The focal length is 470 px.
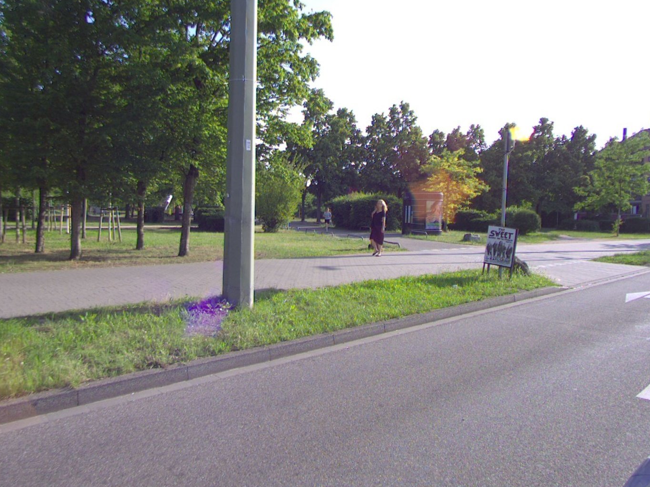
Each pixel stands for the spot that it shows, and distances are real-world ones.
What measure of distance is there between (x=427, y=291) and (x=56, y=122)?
8.49m

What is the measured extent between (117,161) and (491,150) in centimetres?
5287

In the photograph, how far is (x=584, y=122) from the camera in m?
60.7

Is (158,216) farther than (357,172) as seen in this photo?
No

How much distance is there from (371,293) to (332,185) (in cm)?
4066

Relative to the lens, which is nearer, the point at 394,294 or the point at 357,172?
the point at 394,294

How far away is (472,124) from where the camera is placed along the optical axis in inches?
2246

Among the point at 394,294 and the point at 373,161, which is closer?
the point at 394,294

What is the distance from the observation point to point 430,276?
10.4 metres

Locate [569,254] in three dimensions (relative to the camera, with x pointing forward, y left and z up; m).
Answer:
(18.91, -9.26, -0.38)

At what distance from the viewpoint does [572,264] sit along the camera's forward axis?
15404 millimetres

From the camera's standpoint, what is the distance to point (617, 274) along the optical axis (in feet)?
45.9

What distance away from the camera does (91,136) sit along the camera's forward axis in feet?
30.7

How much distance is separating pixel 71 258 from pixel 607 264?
1585 cm

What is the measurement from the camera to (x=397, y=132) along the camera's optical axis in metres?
53.0

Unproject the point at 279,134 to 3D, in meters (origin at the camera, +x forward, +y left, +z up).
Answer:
(14.87, 1.46, 3.36)

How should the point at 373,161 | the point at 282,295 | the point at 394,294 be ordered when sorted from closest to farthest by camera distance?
the point at 282,295, the point at 394,294, the point at 373,161

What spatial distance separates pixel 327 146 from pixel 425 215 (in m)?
20.8

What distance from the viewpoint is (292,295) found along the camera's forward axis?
755cm

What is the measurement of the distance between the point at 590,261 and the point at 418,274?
9207 millimetres

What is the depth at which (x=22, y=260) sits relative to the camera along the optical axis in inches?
399

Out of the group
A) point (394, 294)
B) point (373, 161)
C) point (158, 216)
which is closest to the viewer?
point (394, 294)

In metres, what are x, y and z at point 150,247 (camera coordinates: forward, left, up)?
(15.12, 5.74, -0.15)
